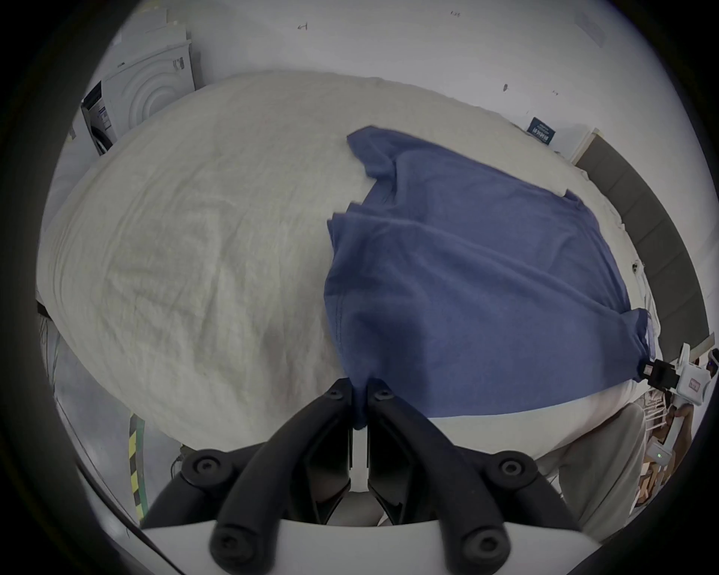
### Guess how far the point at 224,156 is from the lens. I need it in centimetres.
approximately 20.2 cm

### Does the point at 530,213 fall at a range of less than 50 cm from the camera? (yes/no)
yes

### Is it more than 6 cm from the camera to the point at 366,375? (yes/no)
yes

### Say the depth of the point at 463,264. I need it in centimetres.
approximately 17.3 cm

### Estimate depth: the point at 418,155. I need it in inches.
approximately 9.0 in

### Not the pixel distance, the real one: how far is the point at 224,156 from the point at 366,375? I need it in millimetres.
approximately 296 mm

